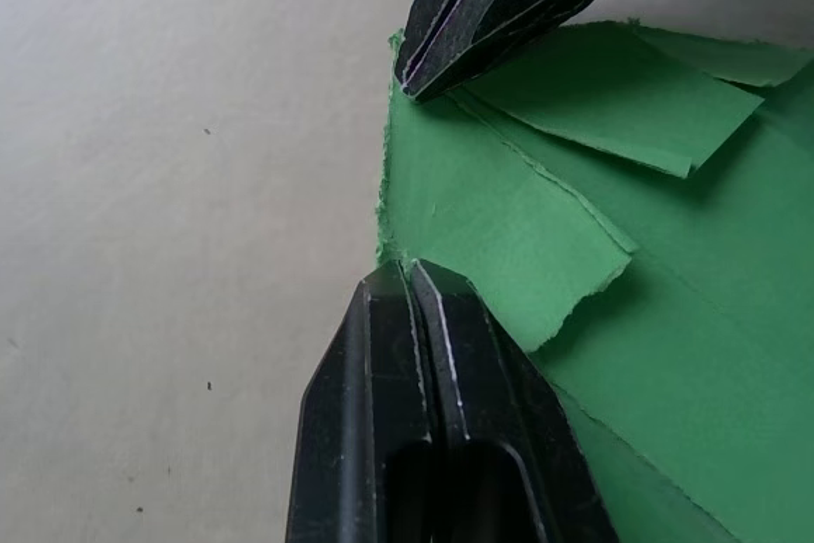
Measured along its longest side, the green paper at column 594, row 86 is about 45 millimeters.
